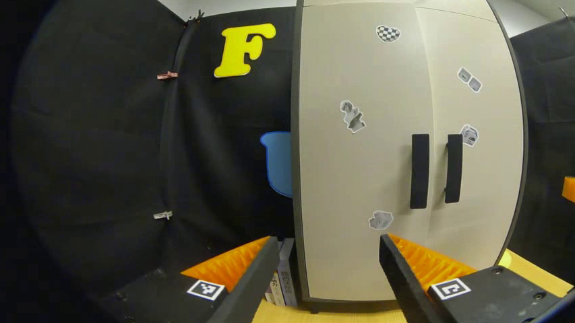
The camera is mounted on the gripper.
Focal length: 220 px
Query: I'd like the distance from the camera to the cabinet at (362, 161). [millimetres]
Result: 381 mm
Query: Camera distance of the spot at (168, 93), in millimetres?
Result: 874 mm
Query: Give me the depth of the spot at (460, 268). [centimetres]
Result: 7.5 cm
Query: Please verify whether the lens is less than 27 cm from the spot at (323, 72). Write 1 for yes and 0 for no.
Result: 0
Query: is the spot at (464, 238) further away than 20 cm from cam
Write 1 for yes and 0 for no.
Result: 1
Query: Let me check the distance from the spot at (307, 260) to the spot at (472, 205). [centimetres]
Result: 40.2 cm
